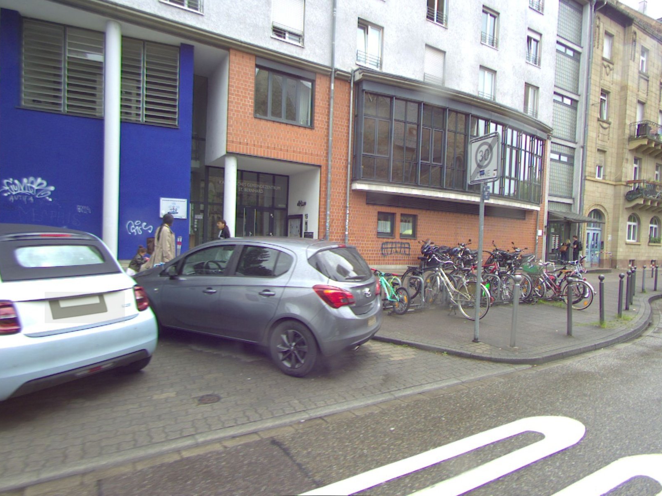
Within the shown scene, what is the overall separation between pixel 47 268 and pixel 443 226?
17456 mm

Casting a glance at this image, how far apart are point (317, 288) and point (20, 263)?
2689 millimetres

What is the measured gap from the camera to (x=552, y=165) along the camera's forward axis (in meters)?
24.2

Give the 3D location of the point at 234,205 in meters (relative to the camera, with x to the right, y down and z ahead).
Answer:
(-3.95, -1.66, 16.54)

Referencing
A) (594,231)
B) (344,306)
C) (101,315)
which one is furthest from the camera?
(594,231)

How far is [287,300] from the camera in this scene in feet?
14.8

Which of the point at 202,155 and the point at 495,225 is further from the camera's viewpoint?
the point at 495,225

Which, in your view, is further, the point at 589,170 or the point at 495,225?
the point at 589,170

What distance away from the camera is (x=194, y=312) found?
16.9 ft

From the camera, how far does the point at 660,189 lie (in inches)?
1196

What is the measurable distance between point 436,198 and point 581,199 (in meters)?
12.6

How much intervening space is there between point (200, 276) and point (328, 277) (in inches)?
70.0

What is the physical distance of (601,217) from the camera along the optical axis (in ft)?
88.4

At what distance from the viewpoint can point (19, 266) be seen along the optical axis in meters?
3.33

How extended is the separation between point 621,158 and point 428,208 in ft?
57.8

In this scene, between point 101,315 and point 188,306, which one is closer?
point 101,315

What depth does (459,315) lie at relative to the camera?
7.78m

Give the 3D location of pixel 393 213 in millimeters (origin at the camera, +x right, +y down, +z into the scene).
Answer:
(2644, -1421, 17414)

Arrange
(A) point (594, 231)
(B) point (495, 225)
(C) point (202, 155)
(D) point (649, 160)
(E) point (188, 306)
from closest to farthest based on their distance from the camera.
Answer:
(E) point (188, 306) < (C) point (202, 155) < (B) point (495, 225) < (A) point (594, 231) < (D) point (649, 160)

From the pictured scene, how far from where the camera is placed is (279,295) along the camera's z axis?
456cm

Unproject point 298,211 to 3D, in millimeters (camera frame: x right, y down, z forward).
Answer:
(-1331, -1444, 16727)

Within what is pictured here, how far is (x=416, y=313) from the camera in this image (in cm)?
781

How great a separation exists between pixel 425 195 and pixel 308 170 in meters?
5.62
